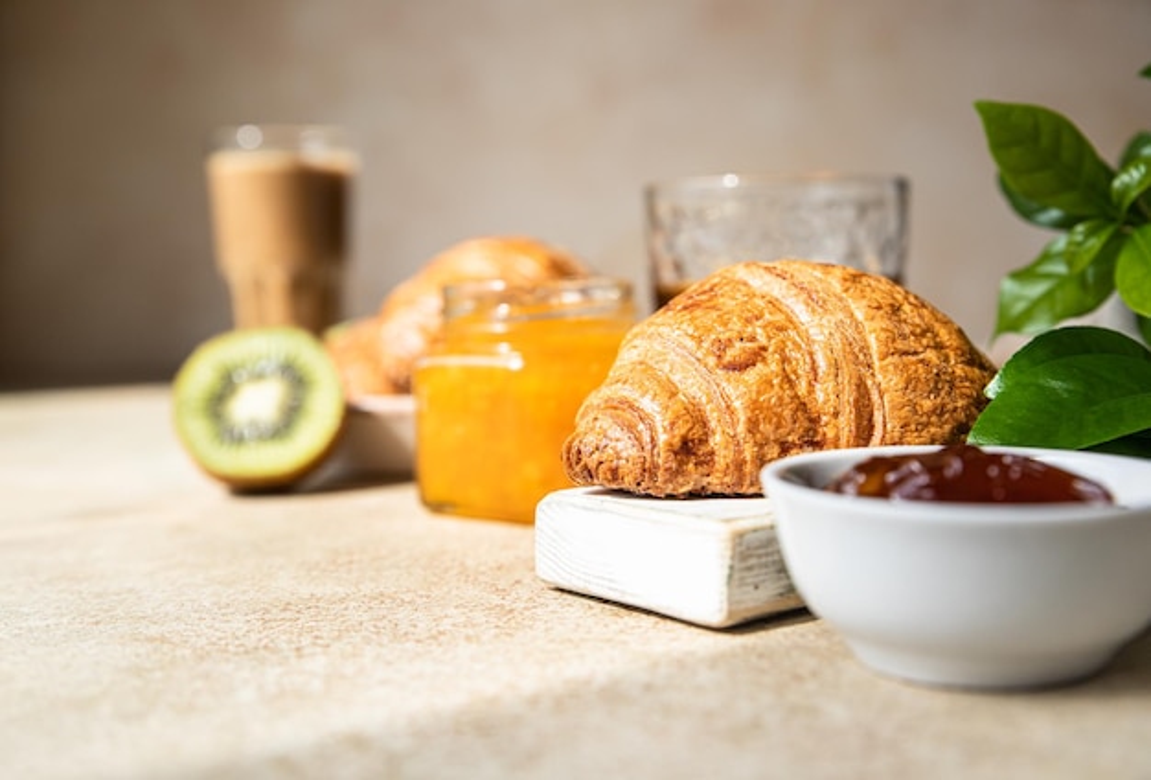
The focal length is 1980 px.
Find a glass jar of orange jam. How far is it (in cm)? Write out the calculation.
Pixel: (510, 390)
Endpoints: (440, 510), (574, 280)
Size in the image = √((574 − 440)² + (510 − 280)²) = 266 px
Physical size ≈ 8.2 cm
Depth = focal length × physical size ÷ size in the image = 1980 × 8.2 ÷ 266 = 61.0 cm
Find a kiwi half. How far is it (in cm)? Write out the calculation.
Pixel: (260, 407)
Endpoints: (175, 420), (342, 392)
Size in the image = √((342 − 175)² + (420 − 392)²) = 169 px
Physical size ≈ 6.0 cm
Depth = focal length × physical size ÷ size in the image = 1980 × 6.0 ÷ 169 = 70.3 cm
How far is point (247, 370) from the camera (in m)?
0.71
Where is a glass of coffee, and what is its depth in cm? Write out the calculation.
Pixel: (773, 223)
Endpoints: (648, 230), (905, 216)
Size in the image = √((905 − 648)² + (230 − 216)²) = 257 px
Physical size ≈ 8.8 cm
Depth = focal length × physical size ÷ size in the image = 1980 × 8.8 ÷ 257 = 67.8 cm
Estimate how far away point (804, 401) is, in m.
0.52
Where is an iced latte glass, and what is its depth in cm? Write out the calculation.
Pixel: (282, 221)
Endpoints: (276, 126), (289, 324)
Size in the image = √((289 − 276)² + (324 − 126)²) = 198 px
Physical size ≈ 9.7 cm
Depth = focal length × physical size ÷ size in the image = 1980 × 9.7 ÷ 198 = 97.0 cm
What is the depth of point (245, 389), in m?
0.71
